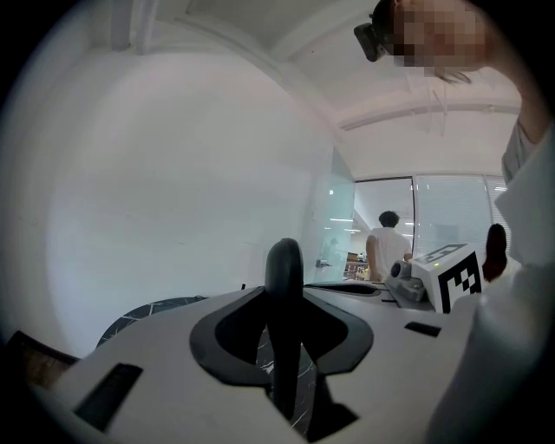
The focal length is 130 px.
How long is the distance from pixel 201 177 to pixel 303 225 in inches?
34.00

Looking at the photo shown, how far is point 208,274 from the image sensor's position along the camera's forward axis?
0.641 metres

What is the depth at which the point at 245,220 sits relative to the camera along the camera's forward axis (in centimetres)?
77.8

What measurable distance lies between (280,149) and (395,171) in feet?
5.579

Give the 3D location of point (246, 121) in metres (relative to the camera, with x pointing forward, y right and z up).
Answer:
(0.724, -0.202, 0.659)

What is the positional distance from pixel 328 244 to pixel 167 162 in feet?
4.740

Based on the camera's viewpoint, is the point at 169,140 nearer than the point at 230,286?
Yes

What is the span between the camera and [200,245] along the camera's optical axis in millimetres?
614

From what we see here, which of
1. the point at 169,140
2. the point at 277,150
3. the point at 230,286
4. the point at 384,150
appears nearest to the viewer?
the point at 169,140

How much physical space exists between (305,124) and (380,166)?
1.308m

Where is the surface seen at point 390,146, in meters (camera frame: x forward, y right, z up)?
(1.428, 1.689, 1.139)

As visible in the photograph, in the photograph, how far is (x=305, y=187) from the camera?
1.126 metres

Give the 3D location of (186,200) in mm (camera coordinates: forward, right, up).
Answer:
(560, -442, 104)

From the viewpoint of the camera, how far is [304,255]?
117.1cm

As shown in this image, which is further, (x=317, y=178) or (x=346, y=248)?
(x=346, y=248)

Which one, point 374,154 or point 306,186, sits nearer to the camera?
point 306,186

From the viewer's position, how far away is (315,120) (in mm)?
1508

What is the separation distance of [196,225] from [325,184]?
127.2cm

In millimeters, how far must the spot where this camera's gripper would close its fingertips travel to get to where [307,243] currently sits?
1113

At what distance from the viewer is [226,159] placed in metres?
0.673

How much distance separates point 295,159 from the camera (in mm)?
1026

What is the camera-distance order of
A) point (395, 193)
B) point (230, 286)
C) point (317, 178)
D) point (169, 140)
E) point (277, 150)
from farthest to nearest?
point (395, 193) > point (317, 178) > point (277, 150) > point (230, 286) > point (169, 140)

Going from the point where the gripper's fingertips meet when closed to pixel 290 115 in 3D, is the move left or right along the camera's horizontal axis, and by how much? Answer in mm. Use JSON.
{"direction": "right", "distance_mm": 102}

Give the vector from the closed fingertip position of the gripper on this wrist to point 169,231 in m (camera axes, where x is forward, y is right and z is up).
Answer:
(0.404, -0.517, 0.007)

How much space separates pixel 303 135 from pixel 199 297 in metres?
1.475

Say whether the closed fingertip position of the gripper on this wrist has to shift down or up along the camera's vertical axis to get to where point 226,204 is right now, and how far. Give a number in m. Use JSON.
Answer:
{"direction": "up", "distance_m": 0.153}

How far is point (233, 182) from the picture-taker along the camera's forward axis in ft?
2.340
